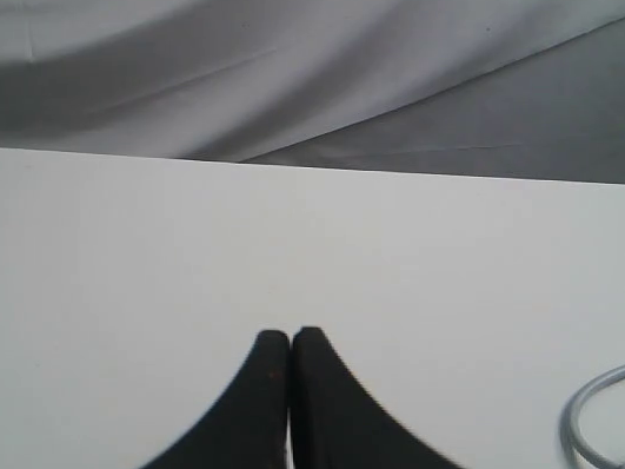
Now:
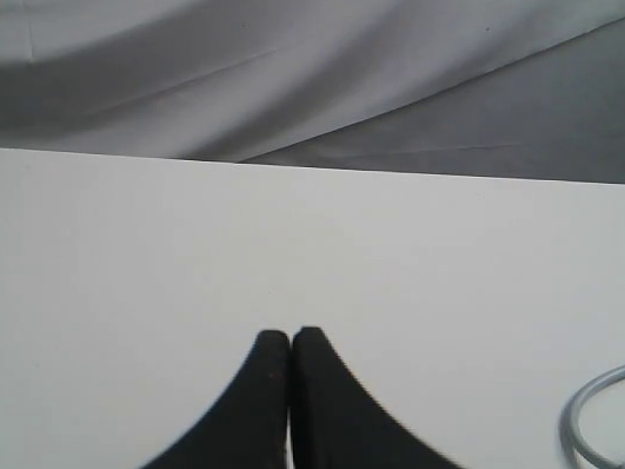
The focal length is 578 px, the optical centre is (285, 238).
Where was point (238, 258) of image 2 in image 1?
[238, 258]
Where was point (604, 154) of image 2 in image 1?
[604, 154]
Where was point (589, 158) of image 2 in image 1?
[589, 158]
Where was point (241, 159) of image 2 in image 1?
[242, 159]
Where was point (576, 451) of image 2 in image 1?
[576, 451]
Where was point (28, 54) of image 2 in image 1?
[29, 54]
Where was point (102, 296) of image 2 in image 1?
[102, 295]
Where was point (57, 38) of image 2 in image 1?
[57, 38]
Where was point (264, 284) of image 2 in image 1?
[263, 284]
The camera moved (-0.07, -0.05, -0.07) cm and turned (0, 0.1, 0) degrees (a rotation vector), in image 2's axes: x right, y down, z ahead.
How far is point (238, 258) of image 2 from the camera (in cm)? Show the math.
Same point in image 1: (238, 258)
Lens distortion: small
With the camera's turn undone = (238, 258) rotated by (0, -0.1, 0) degrees = (237, 258)
Parallax in x = 237 - 238 = -1 px, too small to triangulate
Depth ~ 53.9 cm
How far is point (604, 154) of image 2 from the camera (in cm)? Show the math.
Same point in image 1: (604, 154)
Lens distortion: small
With the camera's turn undone = (604, 154) rotated by (0, -0.1, 0) degrees = (603, 154)
Parallax in x = 603 - 604 = -1 px, too small to triangulate
Depth ~ 119.1 cm
